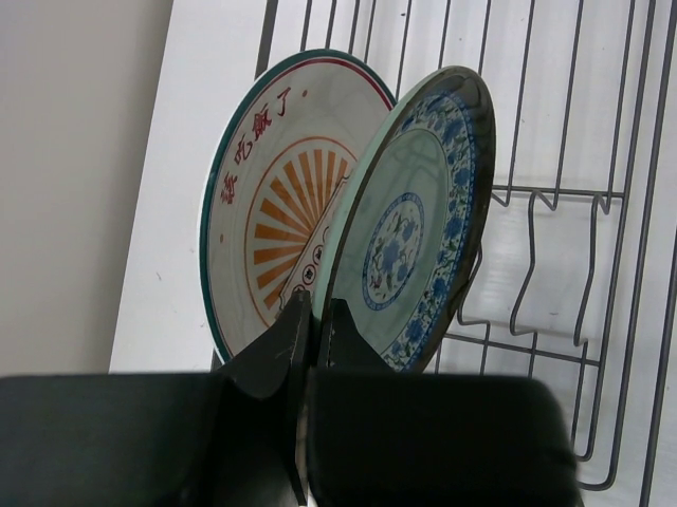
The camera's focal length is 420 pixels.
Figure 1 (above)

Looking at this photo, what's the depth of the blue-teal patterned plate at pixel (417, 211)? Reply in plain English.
The camera is 18.4 centimetres from the blue-teal patterned plate at pixel (417, 211).

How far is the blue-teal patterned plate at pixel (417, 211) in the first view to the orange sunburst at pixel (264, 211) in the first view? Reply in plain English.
About 7.0 centimetres, straight-line.

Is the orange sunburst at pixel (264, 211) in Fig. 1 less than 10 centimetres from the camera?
no

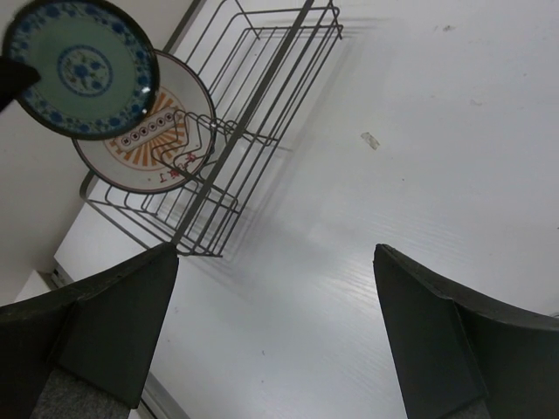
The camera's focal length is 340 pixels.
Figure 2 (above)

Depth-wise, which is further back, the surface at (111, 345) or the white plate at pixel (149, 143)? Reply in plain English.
The white plate at pixel (149, 143) is deeper.

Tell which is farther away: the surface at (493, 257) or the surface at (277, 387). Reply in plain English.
It's the surface at (277, 387).

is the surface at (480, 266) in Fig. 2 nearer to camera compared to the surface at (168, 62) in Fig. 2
yes

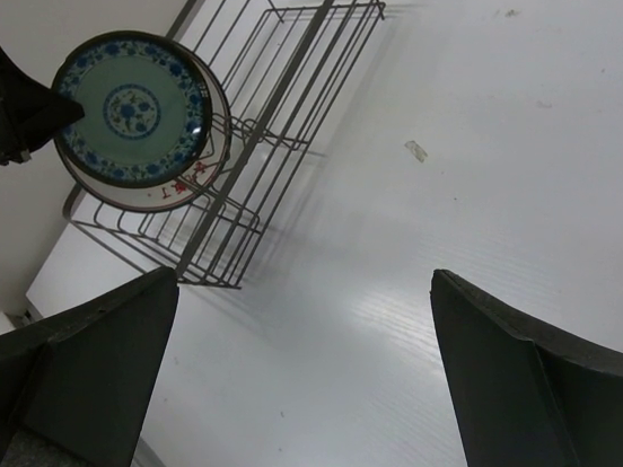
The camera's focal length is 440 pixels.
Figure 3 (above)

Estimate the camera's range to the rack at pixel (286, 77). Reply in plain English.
Somewhere near 41.2 centimetres.

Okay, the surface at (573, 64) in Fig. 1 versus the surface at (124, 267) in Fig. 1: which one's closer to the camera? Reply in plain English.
Going with the surface at (573, 64) in Fig. 1.

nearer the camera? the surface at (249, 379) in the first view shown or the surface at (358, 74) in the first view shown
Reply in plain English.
That's the surface at (249, 379) in the first view shown.

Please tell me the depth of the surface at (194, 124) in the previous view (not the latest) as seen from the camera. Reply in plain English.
It's roughly 50.4 centimetres from the lens.

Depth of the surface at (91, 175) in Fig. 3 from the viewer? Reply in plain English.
I'd say 42.9 centimetres.

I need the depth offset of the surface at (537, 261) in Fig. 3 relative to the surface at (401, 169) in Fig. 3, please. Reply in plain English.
-9.7 centimetres.

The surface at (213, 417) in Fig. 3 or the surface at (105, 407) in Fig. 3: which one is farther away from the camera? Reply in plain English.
My answer is the surface at (213, 417) in Fig. 3.

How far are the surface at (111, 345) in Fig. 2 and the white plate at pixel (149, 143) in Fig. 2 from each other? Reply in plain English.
About 42.4 centimetres.

